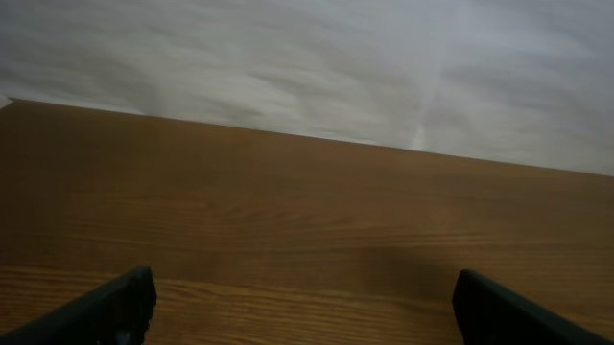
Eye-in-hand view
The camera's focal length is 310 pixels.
Between point (x=553, y=135) and point (x=363, y=48), the lens is nearest to point (x=363, y=48).
Point (x=43, y=287) appears at a camera distance of 274 mm.
The direct distance between point (x=553, y=135) and point (x=267, y=26) works out to 632 mm.
From the camera's viewpoint, the farther of point (x=242, y=295) and point (x=538, y=189) is point (x=538, y=189).
As for point (x=145, y=212) and point (x=267, y=26), the farther away is point (x=267, y=26).
The estimated distance from point (x=363, y=48) to point (x=538, y=189) is 426 mm.
The segment joining point (x=145, y=212) and point (x=43, y=287) has a length of 123 mm.
